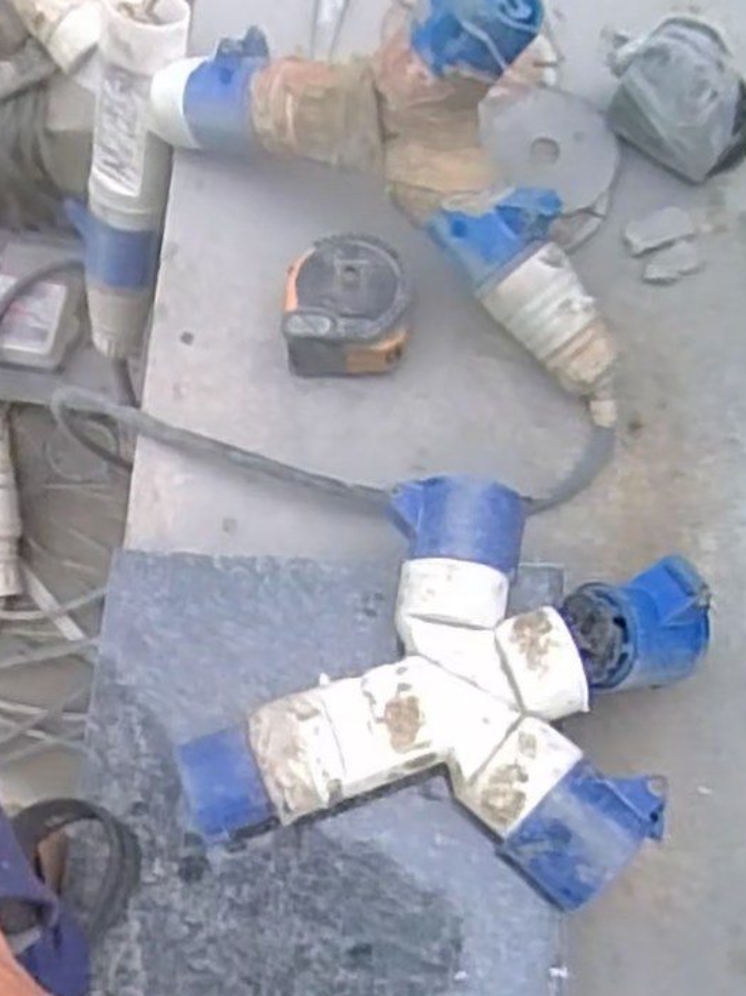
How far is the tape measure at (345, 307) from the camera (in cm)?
58.7
